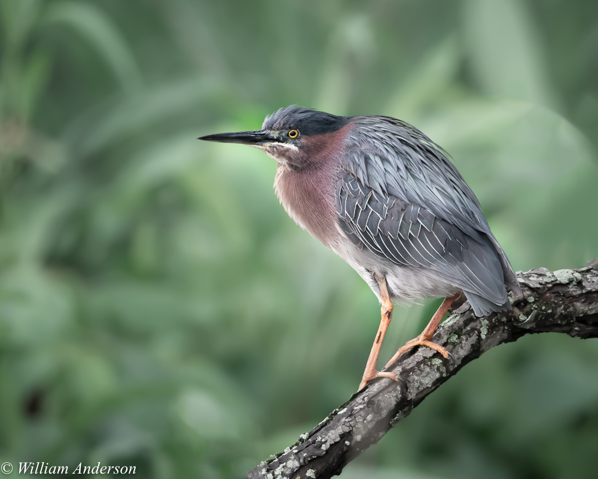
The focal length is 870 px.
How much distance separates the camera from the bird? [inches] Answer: 29.2 inches
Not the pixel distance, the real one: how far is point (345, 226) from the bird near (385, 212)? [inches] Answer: 1.4 inches
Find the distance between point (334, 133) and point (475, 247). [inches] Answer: 6.2 inches
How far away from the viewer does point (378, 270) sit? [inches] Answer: 29.5 inches
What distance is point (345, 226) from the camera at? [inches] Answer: 29.4 inches
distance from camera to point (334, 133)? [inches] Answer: 30.0 inches
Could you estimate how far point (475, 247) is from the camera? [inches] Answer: 28.5 inches
